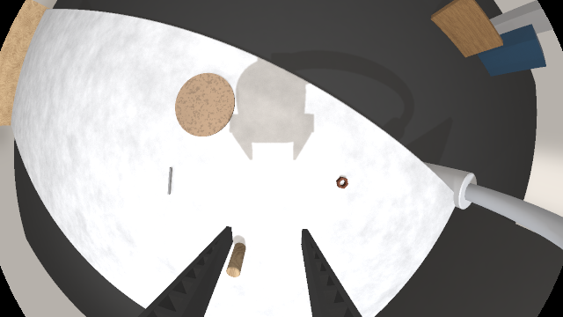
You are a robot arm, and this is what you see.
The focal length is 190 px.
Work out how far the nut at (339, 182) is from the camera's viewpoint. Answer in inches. about 10.7 inches
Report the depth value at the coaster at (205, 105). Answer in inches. about 10.0 inches
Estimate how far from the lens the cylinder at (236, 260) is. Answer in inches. about 9.3 inches
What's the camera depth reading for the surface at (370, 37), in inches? about 35.0 inches
